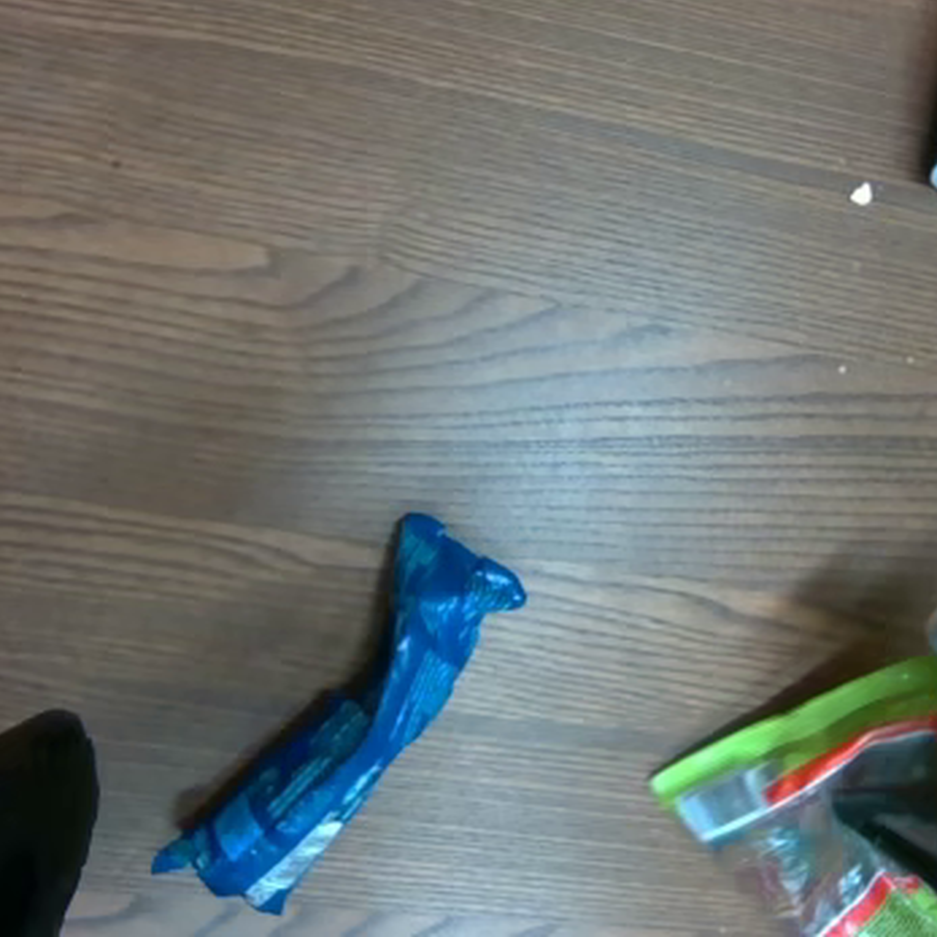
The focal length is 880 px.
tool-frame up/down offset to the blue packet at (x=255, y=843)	21.5 cm down
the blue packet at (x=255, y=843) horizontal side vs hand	left
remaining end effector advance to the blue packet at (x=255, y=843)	16.8 cm
